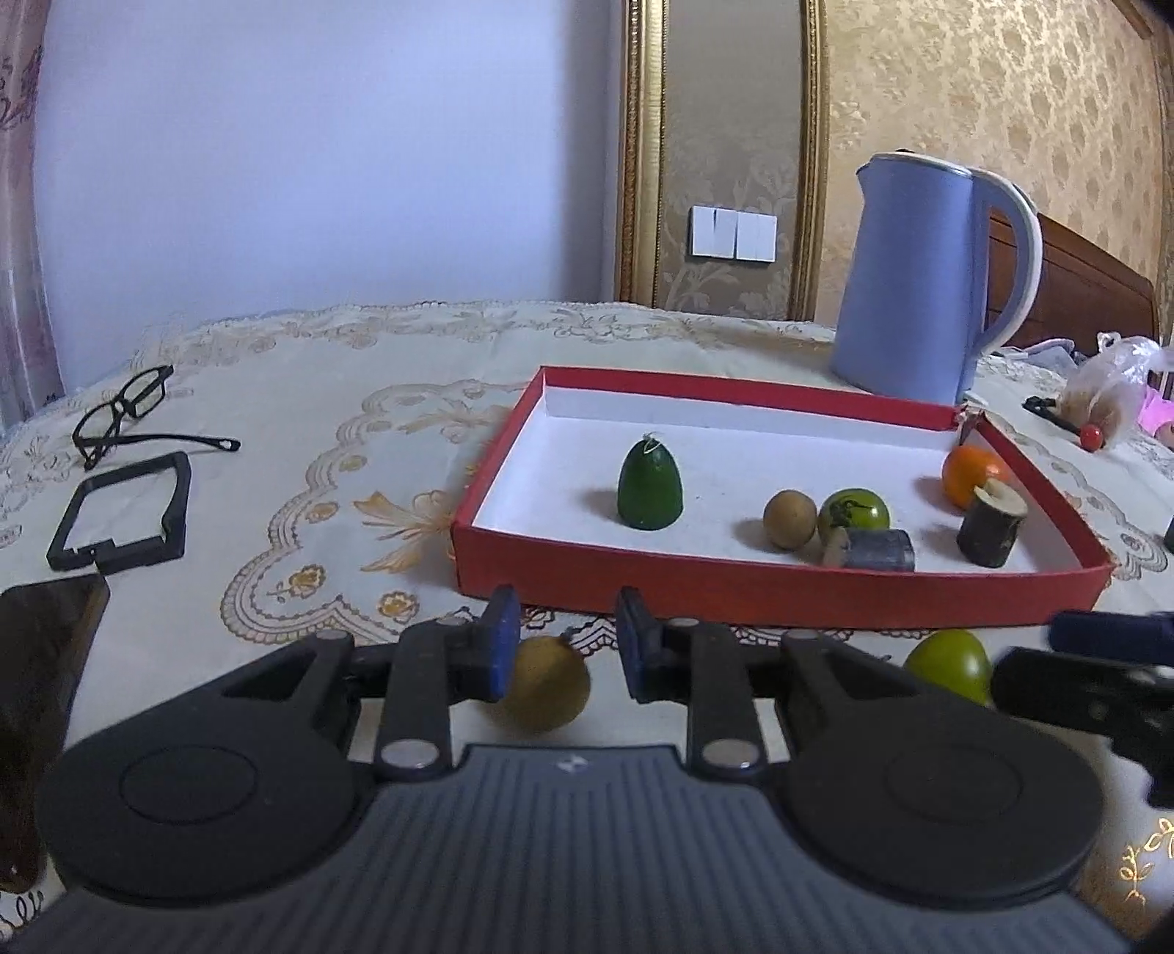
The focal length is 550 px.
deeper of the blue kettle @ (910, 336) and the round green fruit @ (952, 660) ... blue kettle
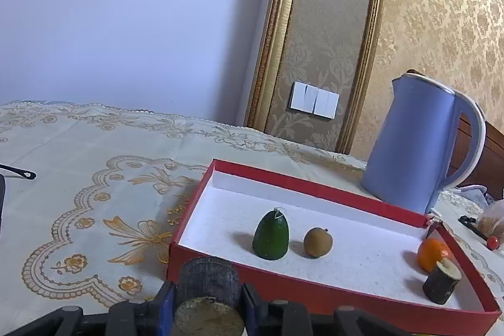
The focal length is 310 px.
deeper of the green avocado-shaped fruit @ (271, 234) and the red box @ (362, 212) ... red box
